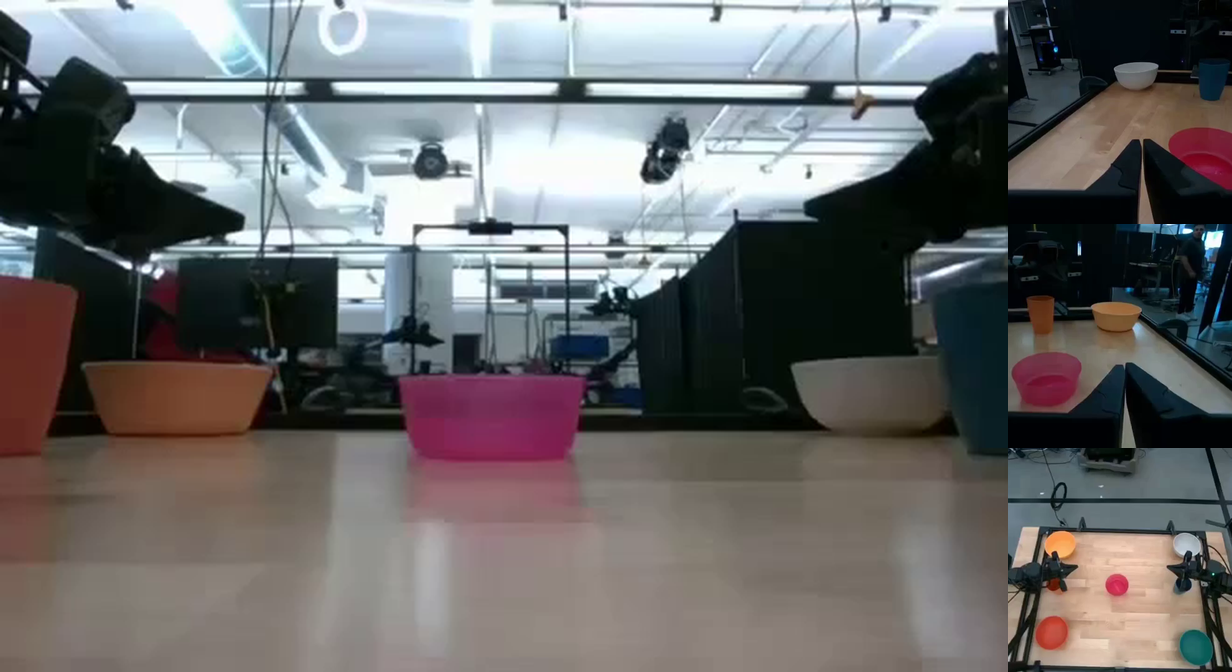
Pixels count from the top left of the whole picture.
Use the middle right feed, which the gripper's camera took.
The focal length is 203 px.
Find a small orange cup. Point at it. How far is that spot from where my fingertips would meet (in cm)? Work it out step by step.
Where the fingertips would meet: at (1123, 371), depth ~ 10.9 cm
Small orange cup: at (1040, 314), depth ~ 58.6 cm
Forward = object depth - fingertip depth = 58.6 - 10.9 = 47.7 cm
Right of the fingertips ~ -19.4 cm
Down from the fingertips ~ -8.5 cm
Straight-line distance = sqrt(forward**2 + right**2 + down**2) = sqrt(47.7**2 + (-19.4)**2 + (-8.5)**2) = 52.2 cm
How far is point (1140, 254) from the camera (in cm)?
521.7
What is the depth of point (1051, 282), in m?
0.52
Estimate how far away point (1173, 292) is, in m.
4.74
